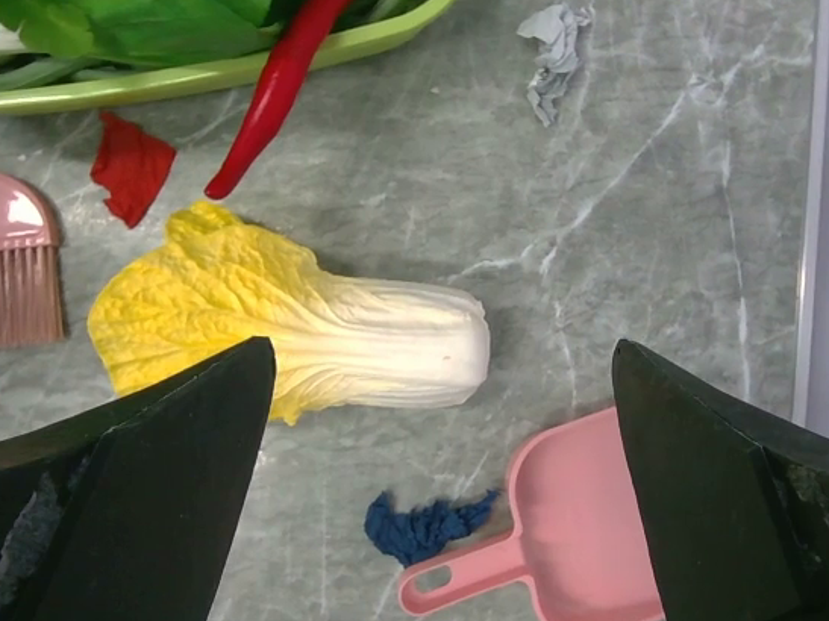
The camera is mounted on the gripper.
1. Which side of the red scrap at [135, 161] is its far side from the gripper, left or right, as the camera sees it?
left
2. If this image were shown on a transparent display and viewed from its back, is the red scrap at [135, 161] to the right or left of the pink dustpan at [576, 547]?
right
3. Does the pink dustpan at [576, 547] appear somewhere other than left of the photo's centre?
yes
